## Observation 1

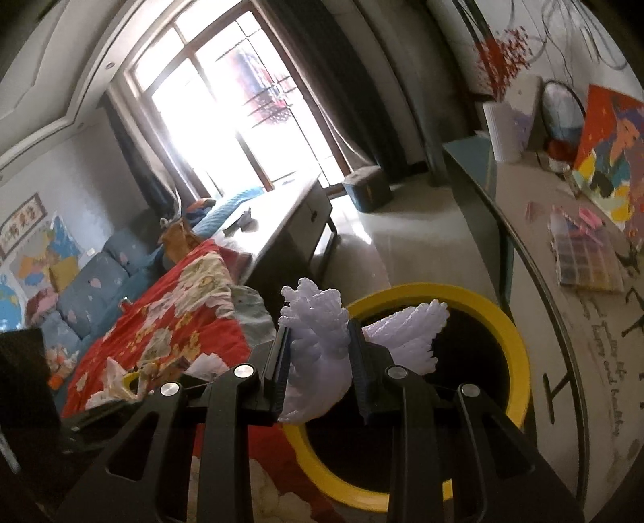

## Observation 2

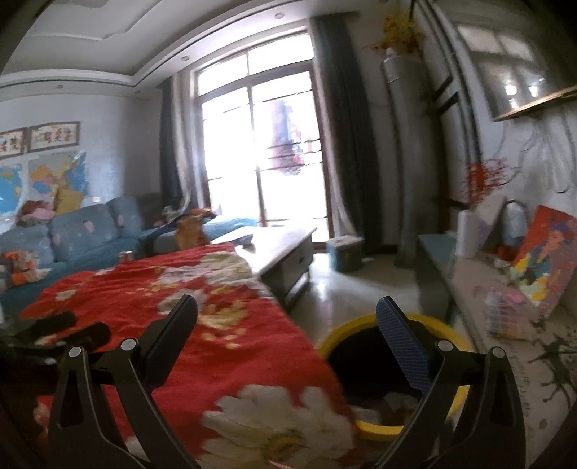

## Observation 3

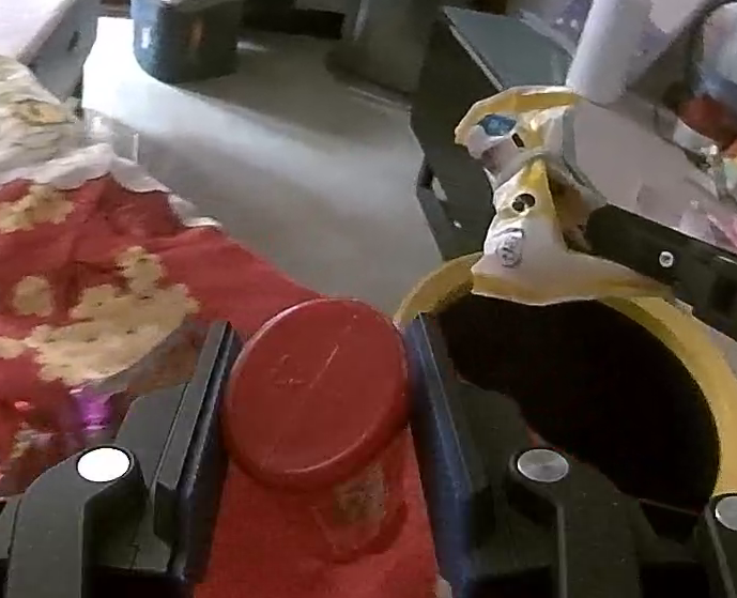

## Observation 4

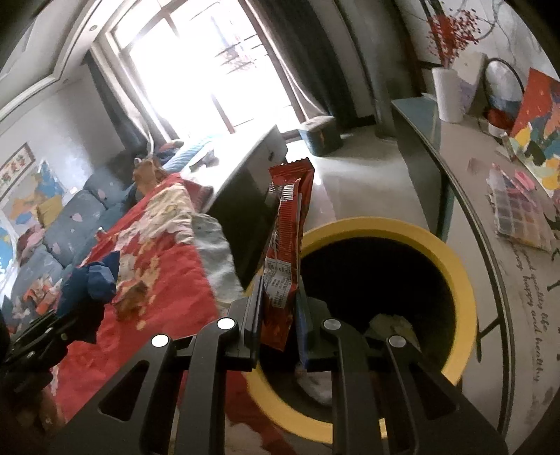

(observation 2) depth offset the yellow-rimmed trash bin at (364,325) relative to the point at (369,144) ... -4.5 feet
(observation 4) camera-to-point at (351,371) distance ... 0.2 feet
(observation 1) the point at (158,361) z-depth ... 1.1 feet
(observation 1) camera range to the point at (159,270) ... 6.5 feet
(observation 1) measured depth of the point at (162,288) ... 2.1 feet
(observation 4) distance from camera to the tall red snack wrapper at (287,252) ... 0.3 feet
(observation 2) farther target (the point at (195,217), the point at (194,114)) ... the point at (194,114)
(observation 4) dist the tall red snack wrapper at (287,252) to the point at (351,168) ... 4.5 feet
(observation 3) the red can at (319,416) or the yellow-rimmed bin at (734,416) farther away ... the yellow-rimmed bin
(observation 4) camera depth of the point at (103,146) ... 7.2 feet
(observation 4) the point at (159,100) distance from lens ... 6.8 feet
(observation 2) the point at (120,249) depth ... 5.8 feet
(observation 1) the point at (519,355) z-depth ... 0.6 feet
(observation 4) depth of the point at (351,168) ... 4.3 feet
